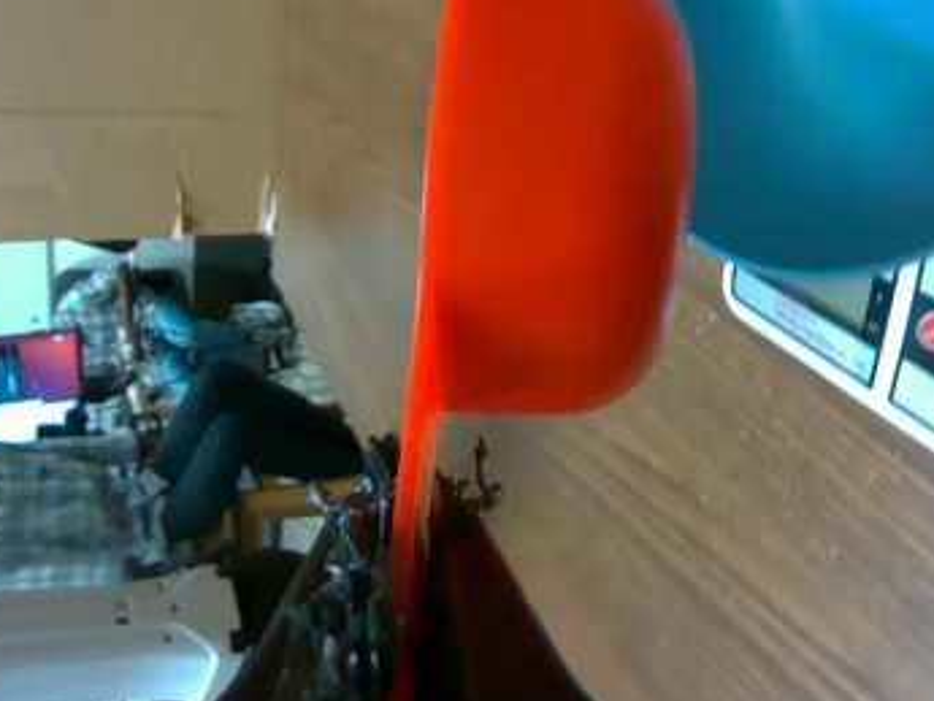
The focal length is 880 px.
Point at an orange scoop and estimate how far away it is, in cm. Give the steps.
Location: (559, 158)
Edges: (420, 284), (668, 306)
Apparent size = √((668 − 420)² + (306 − 284)²) = 249 px
Physical size ≈ 2.6 cm
Distance = focal length × physical size / apparent size = 880 × 2.6 / 249 = 9.2 cm
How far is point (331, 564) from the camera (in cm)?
7.6
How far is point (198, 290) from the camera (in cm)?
444.9
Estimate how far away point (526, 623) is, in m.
0.066
